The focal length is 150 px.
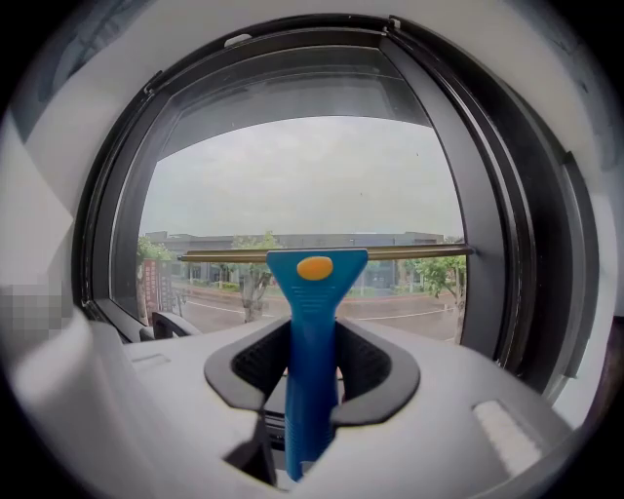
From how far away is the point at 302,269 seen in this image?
0.350 feet

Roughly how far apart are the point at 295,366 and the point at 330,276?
66 mm

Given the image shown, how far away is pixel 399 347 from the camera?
54 mm

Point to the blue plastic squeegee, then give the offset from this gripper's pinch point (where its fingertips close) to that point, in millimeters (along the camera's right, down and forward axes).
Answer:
[317,293], offset (9, -20, -6)

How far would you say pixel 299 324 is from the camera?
91 millimetres

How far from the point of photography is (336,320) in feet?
0.304

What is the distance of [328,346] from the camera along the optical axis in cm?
8.4

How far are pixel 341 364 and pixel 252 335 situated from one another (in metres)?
0.062

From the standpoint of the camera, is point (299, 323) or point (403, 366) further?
point (299, 323)

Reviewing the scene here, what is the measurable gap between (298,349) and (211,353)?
0.180ft

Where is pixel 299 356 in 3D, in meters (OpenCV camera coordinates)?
(-0.010, 0.070, 0.081)

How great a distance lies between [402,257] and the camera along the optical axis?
130 mm

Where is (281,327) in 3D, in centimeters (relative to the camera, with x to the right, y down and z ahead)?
(-2.0, 4.9, 8.2)

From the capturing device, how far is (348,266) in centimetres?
10.6

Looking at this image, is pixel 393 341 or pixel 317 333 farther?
pixel 317 333

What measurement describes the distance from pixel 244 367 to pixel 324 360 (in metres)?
0.050

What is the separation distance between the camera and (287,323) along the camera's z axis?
3.50 inches
